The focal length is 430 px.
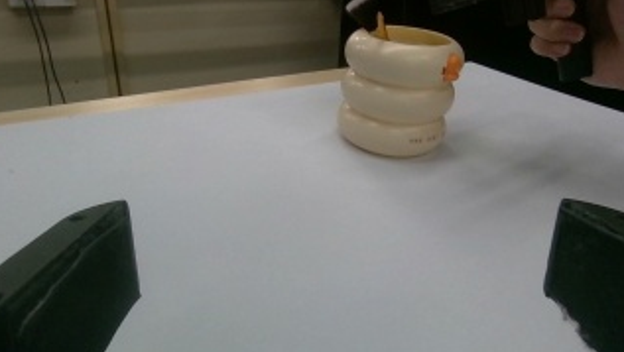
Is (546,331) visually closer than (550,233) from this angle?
Yes

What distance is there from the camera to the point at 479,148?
0.427m

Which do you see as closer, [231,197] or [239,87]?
[231,197]

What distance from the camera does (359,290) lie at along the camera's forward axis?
0.795 ft

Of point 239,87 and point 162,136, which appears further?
point 239,87

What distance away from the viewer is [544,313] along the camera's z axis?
0.239 metres

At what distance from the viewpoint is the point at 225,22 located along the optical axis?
1.647 metres

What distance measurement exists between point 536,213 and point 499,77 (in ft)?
1.258

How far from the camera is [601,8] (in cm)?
34.0

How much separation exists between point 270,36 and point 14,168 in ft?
5.220

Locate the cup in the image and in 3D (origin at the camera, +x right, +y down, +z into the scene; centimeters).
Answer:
[398,93], at (7.1, -6.8, 35.7)

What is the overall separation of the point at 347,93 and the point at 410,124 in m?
0.062

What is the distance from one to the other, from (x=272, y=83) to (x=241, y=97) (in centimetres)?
12.5

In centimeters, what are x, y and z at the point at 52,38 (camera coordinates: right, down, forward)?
(-80.0, -42.4, 129.0)

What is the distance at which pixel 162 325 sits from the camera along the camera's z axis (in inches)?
8.17

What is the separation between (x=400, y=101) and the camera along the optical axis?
1.174ft

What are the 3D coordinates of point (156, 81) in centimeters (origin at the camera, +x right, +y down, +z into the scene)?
(-58.1, -35.2, 158.0)

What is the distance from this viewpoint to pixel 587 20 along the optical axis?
34.7cm
